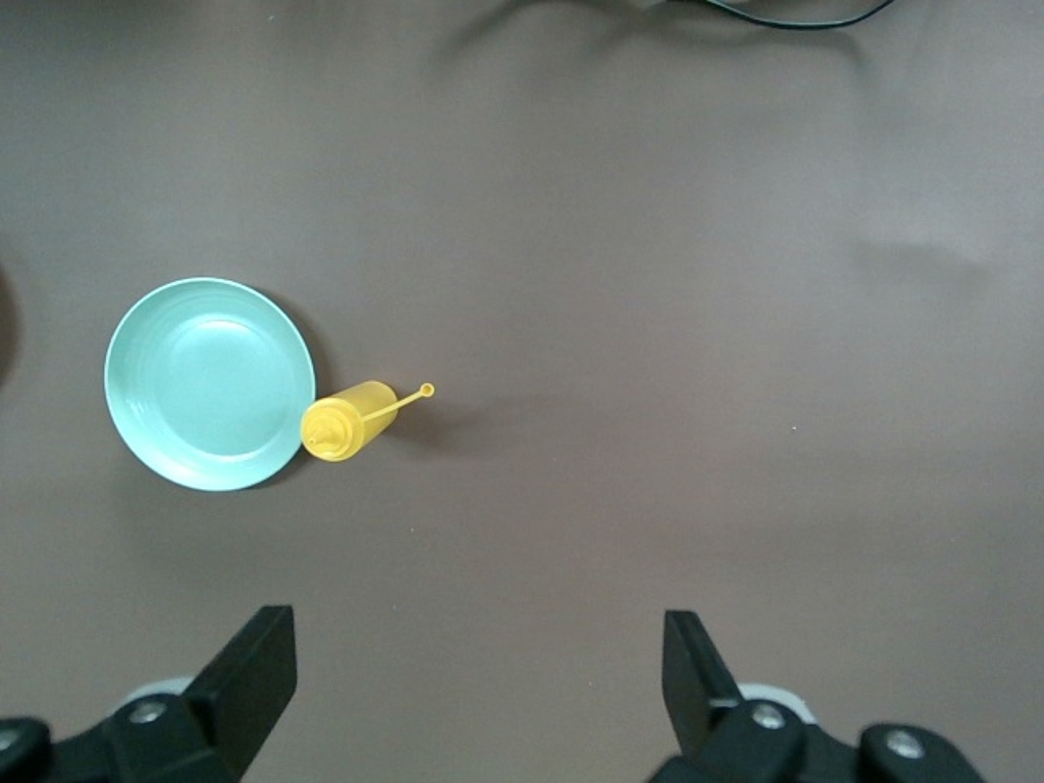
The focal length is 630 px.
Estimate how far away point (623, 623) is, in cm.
62.4
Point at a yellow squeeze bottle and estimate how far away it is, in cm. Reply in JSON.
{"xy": [343, 423], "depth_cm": 45.4}
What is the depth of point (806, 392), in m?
0.593
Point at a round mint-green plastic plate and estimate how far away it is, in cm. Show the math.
Location: (207, 366)
Edges: (177, 481), (240, 284)
Size in pixels = √((240 - 177)² + (481 - 284)²) = 207 px
True size ≈ 19.7 cm
Distance from the camera = focal length × true size / size in pixels = 630 × 19.7 / 207 = 60.0 cm
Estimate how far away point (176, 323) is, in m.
0.590
